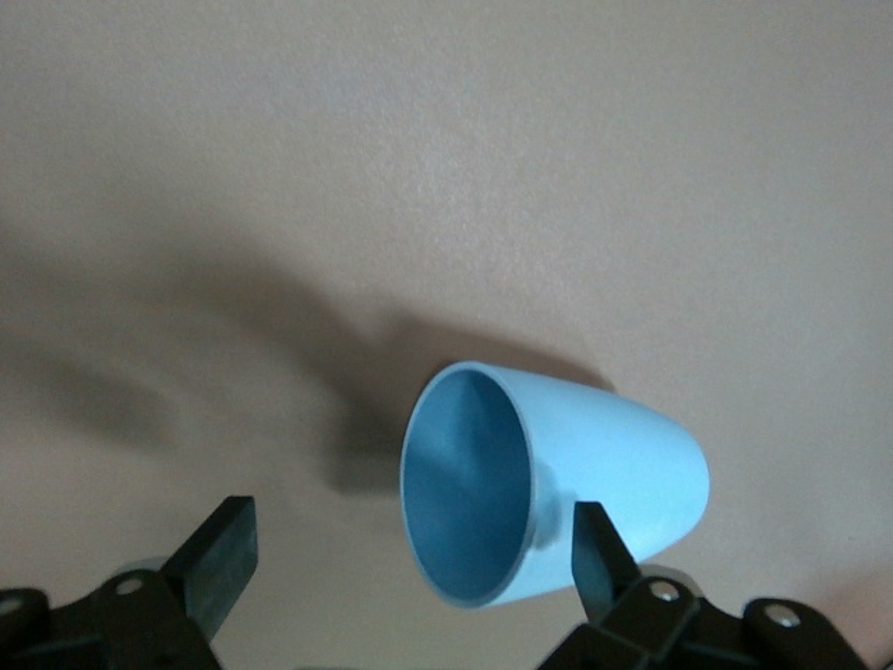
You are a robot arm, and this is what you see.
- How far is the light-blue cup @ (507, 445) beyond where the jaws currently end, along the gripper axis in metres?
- 0.059 metres ahead.
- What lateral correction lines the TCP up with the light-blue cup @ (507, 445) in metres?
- Looks like 0.033 metres right.
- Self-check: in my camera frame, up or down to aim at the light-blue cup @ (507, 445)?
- The answer is up.
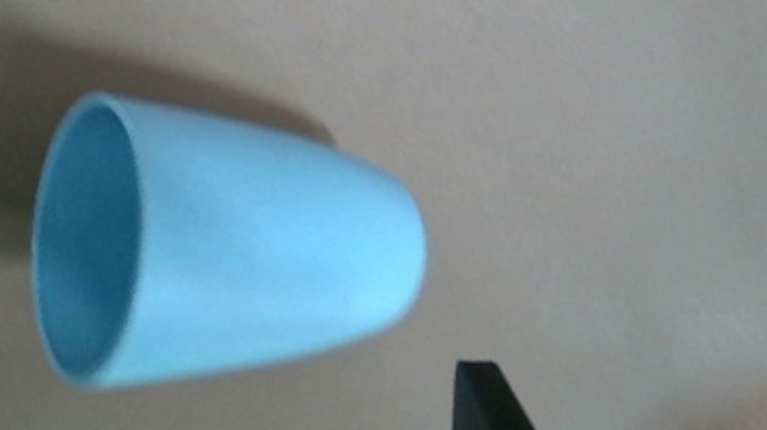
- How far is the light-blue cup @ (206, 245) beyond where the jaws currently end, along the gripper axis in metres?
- 0.048 metres ahead.
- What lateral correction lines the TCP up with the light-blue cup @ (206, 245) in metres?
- Looks like 0.004 metres left.
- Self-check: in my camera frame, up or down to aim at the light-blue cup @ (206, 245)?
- The answer is up.
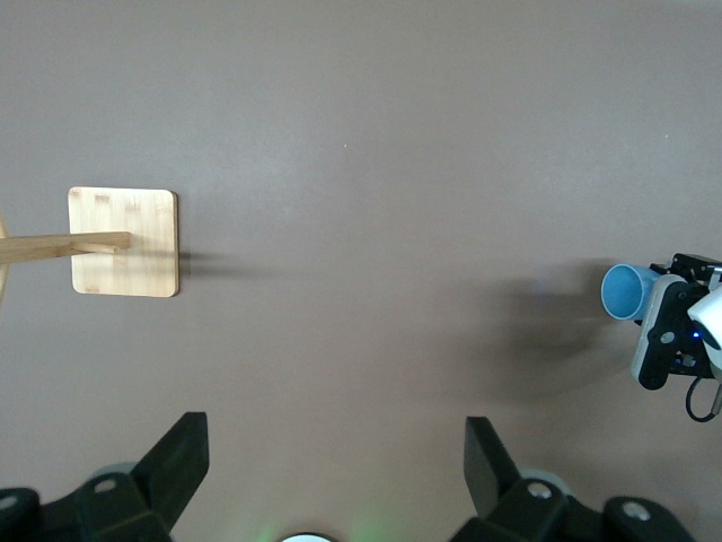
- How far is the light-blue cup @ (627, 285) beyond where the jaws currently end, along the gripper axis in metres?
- 0.326 metres ahead.
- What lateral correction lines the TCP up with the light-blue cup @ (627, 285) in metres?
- Looks like 0.304 metres right.
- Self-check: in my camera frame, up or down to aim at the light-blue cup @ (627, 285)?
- The answer is up.
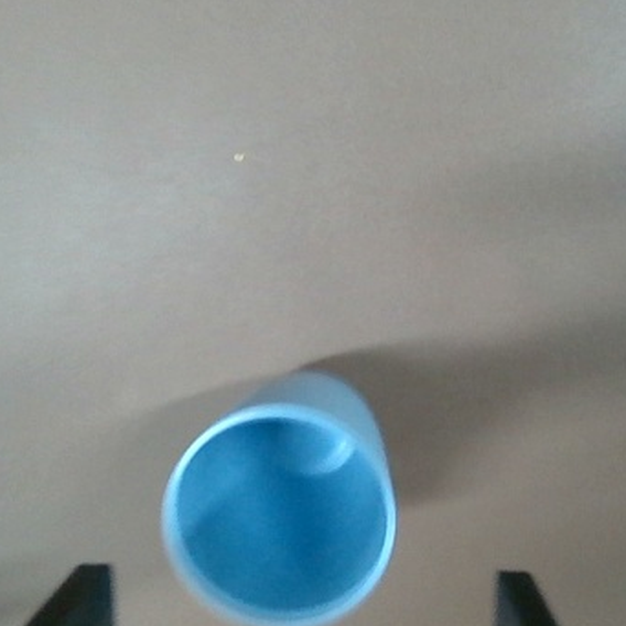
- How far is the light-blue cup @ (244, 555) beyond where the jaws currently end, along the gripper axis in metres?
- 0.105 metres ahead.
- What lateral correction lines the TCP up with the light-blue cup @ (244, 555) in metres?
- Looks like 0.030 metres left.
